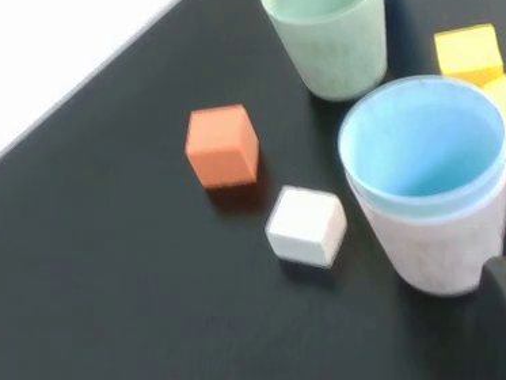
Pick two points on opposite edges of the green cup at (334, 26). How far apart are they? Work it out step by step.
Physical span ≈ 6.8 cm
Endpoints: (283, 46), (383, 8)
Span in the image = √((383 - 283)² + (46 - 8)²) = 107 px
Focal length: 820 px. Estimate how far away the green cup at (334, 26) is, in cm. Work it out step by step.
Distance from the camera = focal length · physical span / span in the image = 820 · 6.8 / 107 = 52.1 cm
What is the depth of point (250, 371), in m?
0.442
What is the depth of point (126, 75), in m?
0.672
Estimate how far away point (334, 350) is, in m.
0.435
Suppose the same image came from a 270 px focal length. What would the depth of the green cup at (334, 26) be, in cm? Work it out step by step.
Distance from the camera = focal length · physical span / span in the image = 270 · 6.8 / 107 = 17.2 cm
